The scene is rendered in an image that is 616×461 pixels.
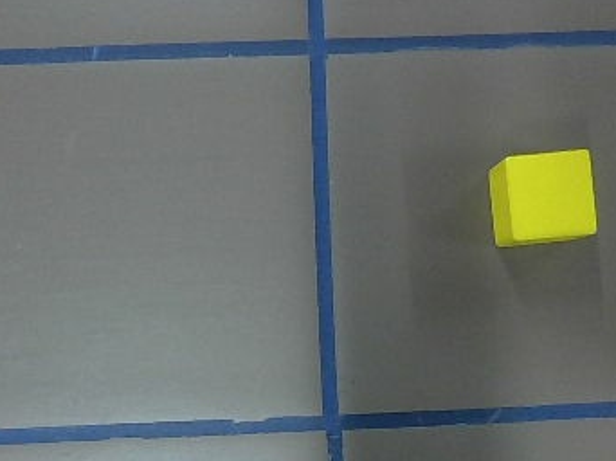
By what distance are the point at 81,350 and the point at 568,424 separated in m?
0.312

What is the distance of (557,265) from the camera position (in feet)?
1.743

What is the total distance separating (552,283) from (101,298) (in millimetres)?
286

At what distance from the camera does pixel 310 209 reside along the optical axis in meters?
0.533

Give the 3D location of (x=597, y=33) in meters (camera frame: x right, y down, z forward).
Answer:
(0.185, -0.125, 0.545)

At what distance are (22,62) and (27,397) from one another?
0.691ft

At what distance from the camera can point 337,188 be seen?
534 millimetres

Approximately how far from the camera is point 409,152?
1.761 feet

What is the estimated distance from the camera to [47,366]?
20.52 inches

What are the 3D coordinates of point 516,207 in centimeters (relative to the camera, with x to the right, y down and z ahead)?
(12.0, -1.3, 48.4)

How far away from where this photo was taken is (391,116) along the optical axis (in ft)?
1.768

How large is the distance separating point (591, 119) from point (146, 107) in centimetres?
28.3

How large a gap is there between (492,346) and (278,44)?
23.5cm

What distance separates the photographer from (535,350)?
0.526m

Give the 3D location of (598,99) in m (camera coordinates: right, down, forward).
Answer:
(0.186, -0.083, 0.542)

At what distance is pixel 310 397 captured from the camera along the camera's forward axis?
1.710 feet

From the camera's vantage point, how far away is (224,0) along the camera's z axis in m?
0.544

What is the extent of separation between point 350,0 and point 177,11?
0.359ft
